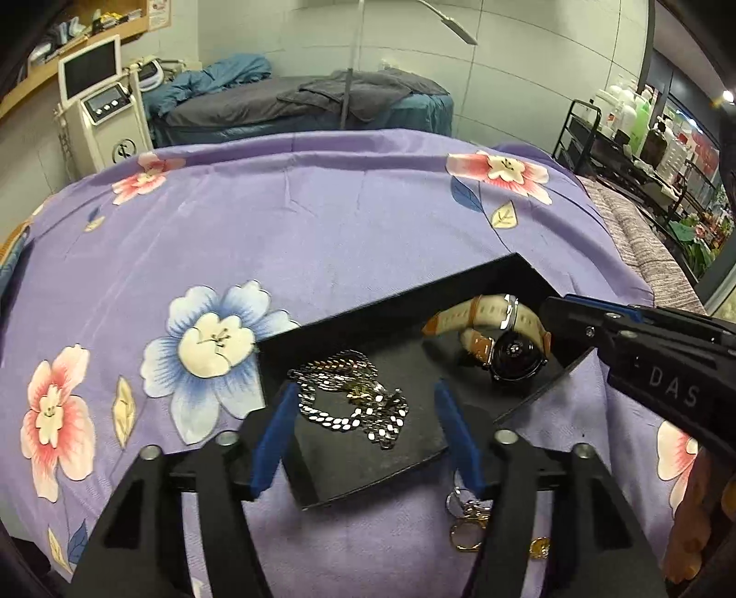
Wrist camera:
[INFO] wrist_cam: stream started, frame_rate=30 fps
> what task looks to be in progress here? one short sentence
Jewellery and accessories are being sorted into or out of an open box.
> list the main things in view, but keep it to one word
Jewellery
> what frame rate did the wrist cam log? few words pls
30 fps
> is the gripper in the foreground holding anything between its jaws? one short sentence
No, its jaws are open with nothing gripped between them.
> Compute the depth of the purple flowered bedspread at 322,221 in camera coordinates. In mm, please.
The purple flowered bedspread at 322,221 sits about 278 millimetres away.
> How far into the scene is the black tray at 382,465, counting from the camera? In mm, please.
Looks like 143 millimetres.
> Depth estimate for the watch at 502,345, please. In mm, please.
140 millimetres or so.
